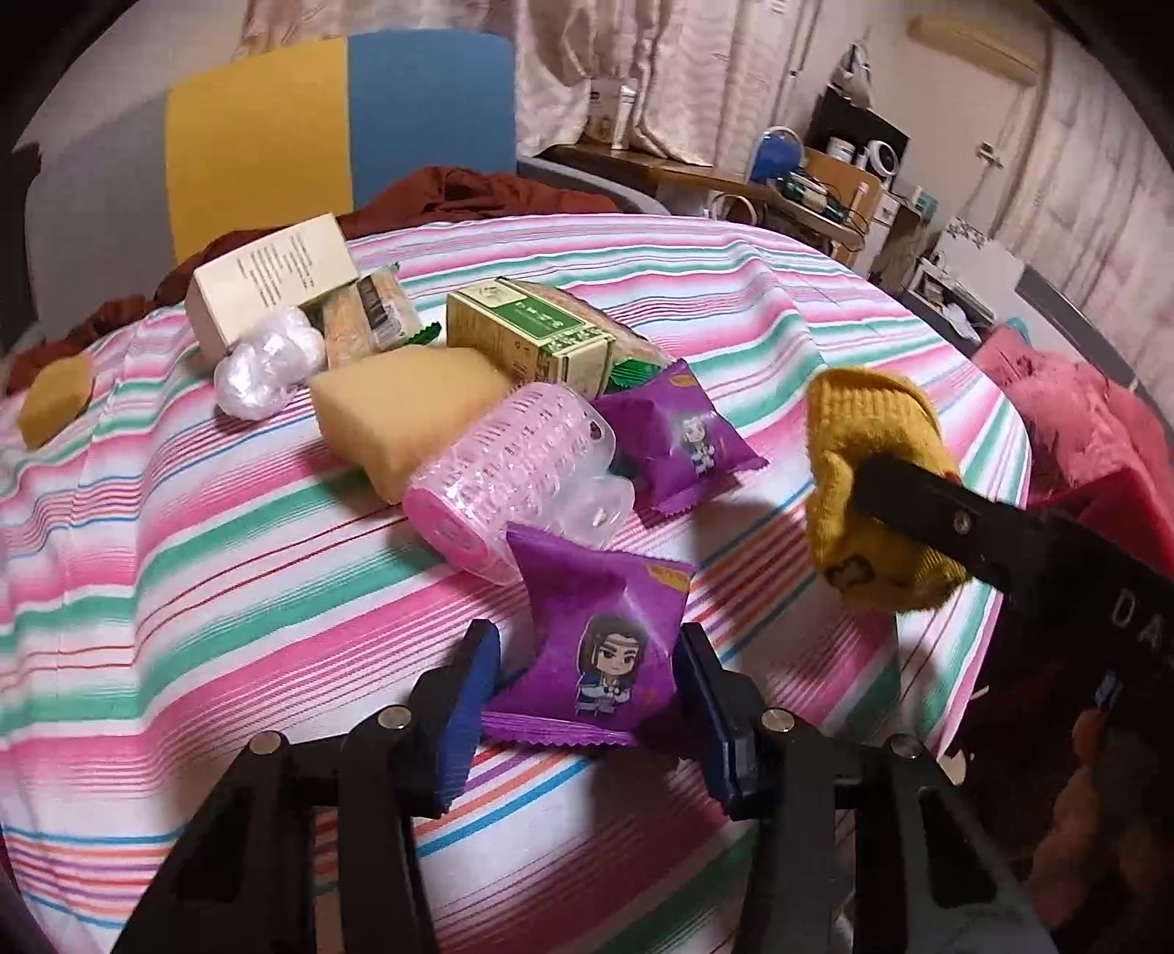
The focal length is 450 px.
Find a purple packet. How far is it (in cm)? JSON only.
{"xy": [679, 442], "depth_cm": 16.4}
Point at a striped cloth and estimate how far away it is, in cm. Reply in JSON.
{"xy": [205, 581], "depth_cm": 11.9}
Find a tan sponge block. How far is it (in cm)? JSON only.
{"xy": [389, 412], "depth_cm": 13.2}
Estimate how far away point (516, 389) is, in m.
0.154
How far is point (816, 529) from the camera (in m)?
0.118
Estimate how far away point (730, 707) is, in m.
0.080
